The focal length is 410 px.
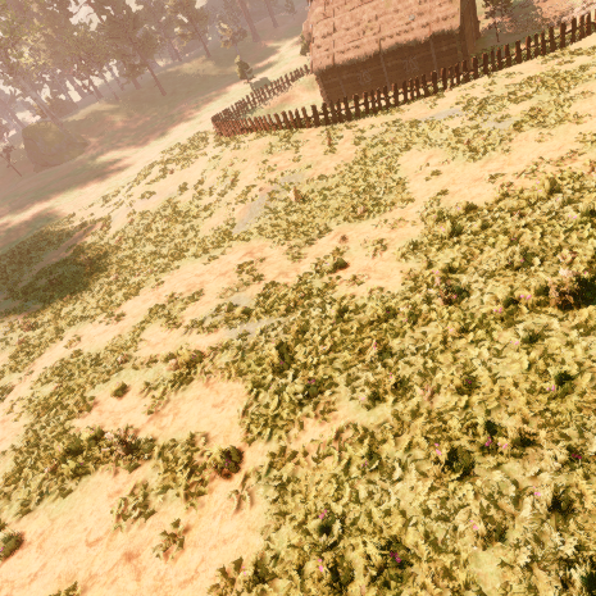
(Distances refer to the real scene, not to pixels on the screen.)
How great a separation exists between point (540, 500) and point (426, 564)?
1.69 m

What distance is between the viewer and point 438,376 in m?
7.96

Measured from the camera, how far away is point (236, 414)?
10334 millimetres

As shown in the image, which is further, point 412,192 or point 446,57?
point 446,57

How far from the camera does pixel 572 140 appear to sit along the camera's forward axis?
549 inches

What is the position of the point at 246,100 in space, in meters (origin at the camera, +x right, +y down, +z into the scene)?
(-5.38, -21.48, 44.36)

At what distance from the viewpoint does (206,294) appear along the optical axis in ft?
54.9

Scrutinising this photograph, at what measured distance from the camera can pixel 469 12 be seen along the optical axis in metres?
31.4

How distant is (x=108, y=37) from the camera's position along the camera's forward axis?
5462 centimetres

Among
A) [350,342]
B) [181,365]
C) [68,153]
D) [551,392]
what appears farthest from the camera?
[68,153]

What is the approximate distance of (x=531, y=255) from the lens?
9.71 metres

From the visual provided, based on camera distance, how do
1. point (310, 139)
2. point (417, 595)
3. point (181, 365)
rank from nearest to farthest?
point (417, 595) → point (181, 365) → point (310, 139)

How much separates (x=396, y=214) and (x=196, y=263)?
30.7ft

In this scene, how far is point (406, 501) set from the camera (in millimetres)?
6258

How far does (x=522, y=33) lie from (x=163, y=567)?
40927 millimetres

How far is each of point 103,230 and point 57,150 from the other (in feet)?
119

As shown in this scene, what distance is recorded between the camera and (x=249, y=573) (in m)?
6.86

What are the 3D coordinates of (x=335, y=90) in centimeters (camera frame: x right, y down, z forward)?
(337, -1820, 3501)

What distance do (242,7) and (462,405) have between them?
72.1m

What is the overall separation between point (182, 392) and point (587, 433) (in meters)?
9.85

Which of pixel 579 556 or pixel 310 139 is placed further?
pixel 310 139

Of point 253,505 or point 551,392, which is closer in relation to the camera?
point 551,392

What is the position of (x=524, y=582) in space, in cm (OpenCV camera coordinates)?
(262, 326, 462)
